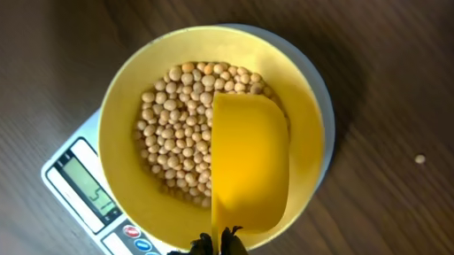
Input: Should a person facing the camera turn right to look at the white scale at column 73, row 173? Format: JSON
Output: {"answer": "yes"}
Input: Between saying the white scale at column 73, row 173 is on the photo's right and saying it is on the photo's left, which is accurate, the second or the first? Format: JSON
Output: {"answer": "the second"}
